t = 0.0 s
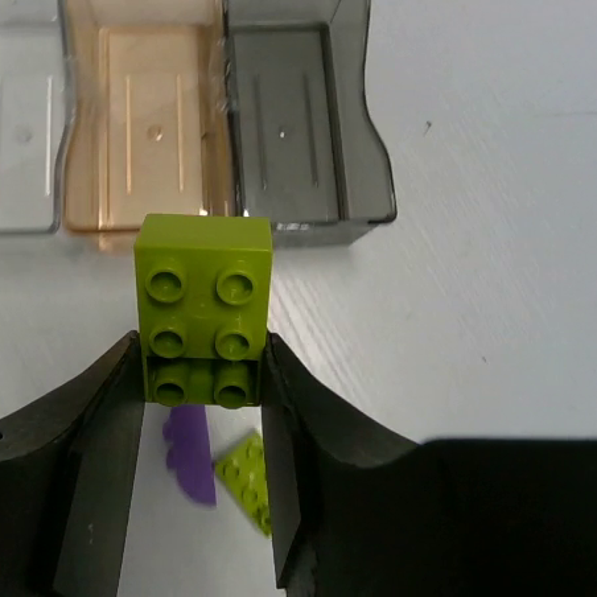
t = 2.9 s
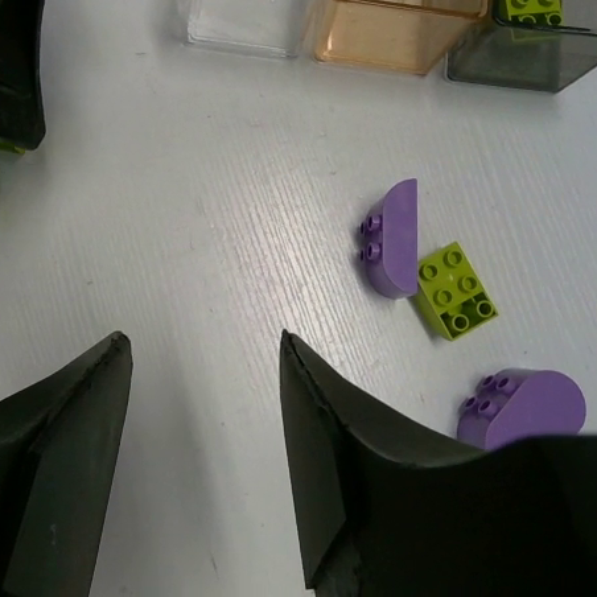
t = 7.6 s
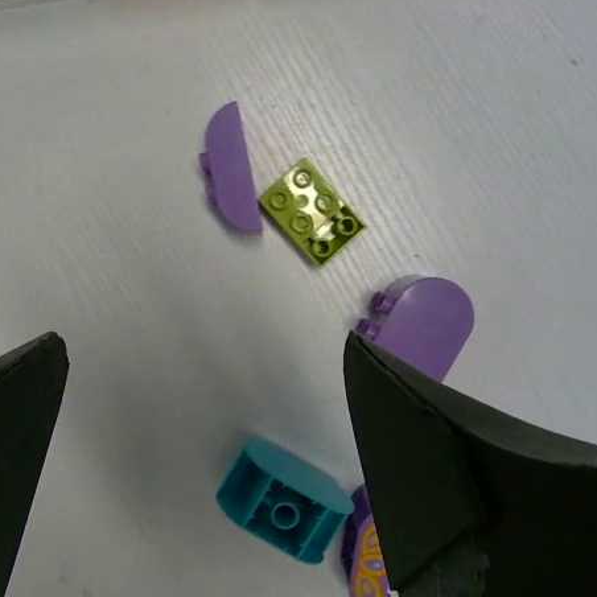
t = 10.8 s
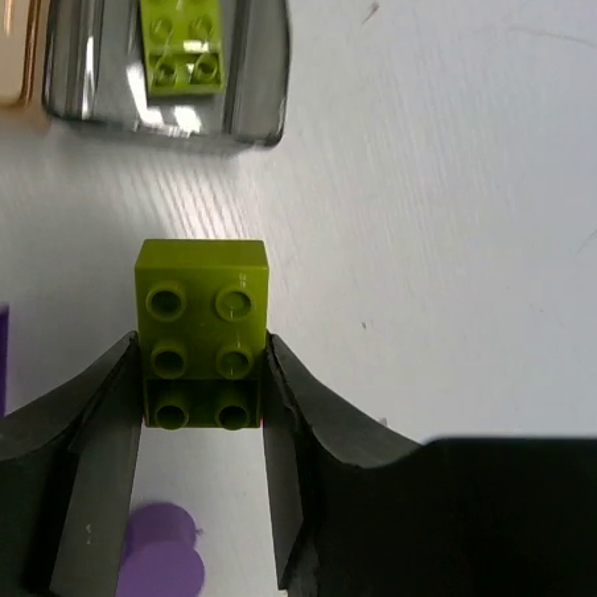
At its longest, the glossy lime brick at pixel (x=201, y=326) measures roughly 5 cm.
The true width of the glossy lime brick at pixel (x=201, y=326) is 3 cm.
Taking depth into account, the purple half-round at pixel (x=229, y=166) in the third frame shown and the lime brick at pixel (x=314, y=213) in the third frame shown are 5 cm apart.
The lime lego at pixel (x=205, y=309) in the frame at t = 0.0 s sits 13 cm from the camera.
